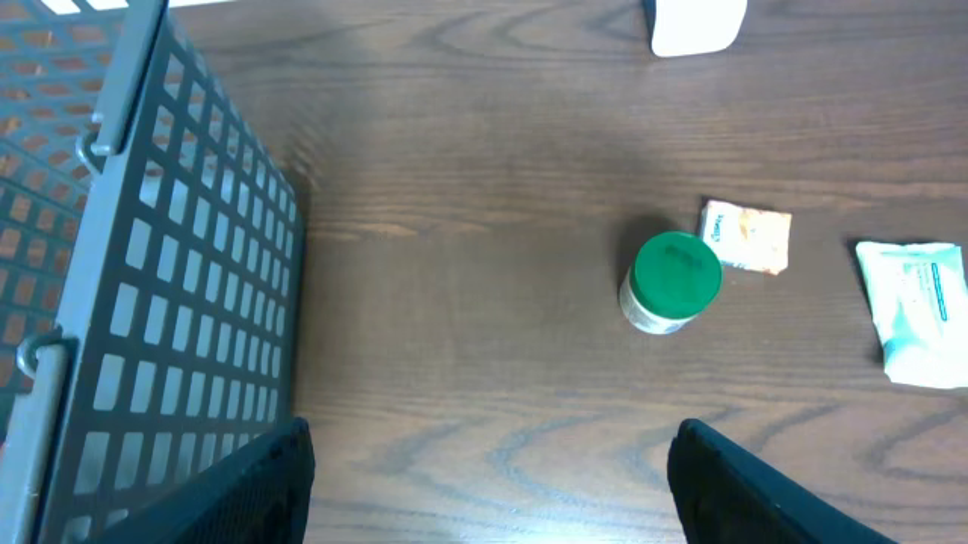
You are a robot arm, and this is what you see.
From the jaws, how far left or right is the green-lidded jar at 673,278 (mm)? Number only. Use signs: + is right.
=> +141
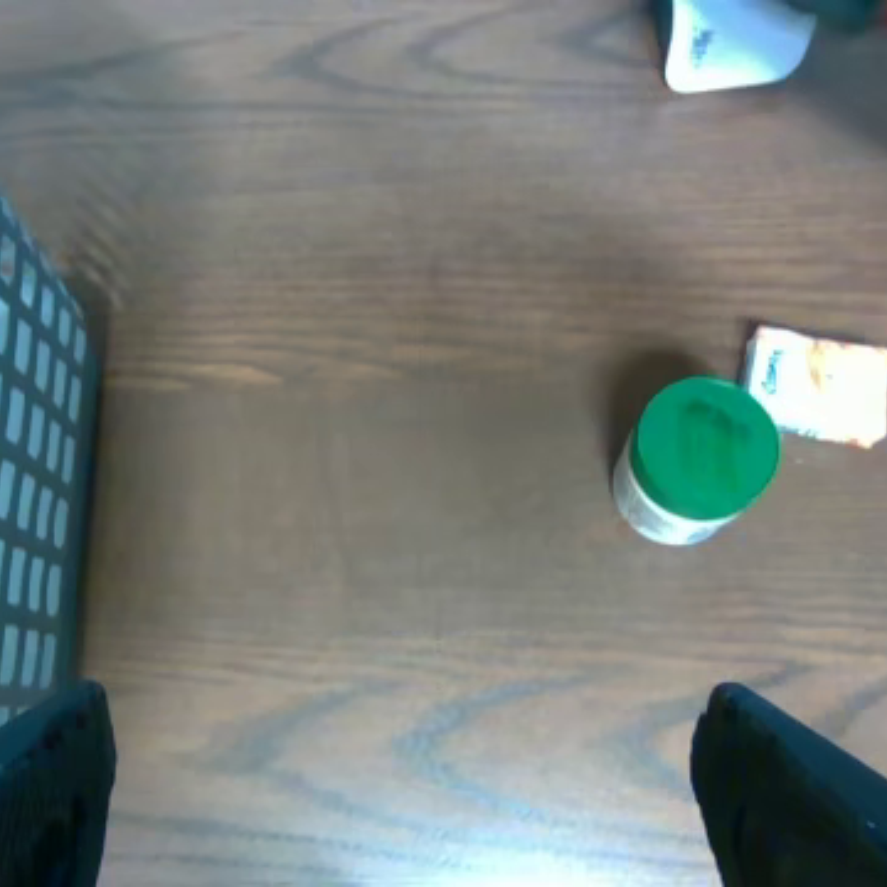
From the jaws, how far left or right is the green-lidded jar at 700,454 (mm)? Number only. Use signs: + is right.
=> +141
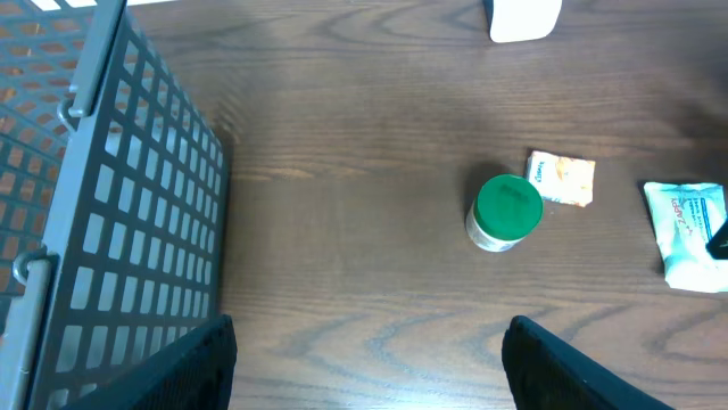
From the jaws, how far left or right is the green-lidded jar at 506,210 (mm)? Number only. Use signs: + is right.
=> +141
